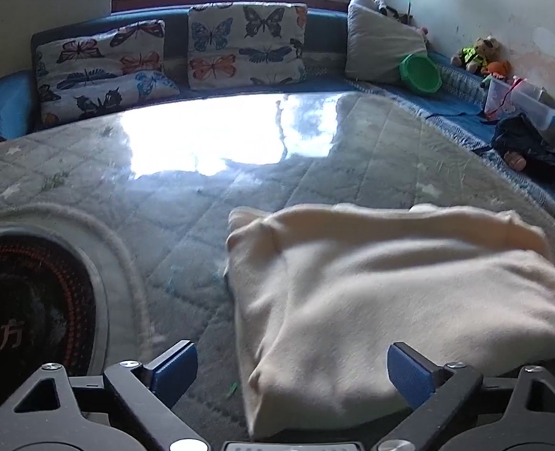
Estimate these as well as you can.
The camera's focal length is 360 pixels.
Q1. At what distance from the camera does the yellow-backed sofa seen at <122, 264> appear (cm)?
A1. no yellow-backed sofa visible

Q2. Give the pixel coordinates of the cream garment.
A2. <386, 302>

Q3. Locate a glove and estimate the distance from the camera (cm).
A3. glove not visible

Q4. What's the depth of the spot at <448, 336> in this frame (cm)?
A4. 17.5 cm

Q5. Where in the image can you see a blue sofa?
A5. <324, 29>

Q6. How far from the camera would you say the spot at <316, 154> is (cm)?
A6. 38.8 cm

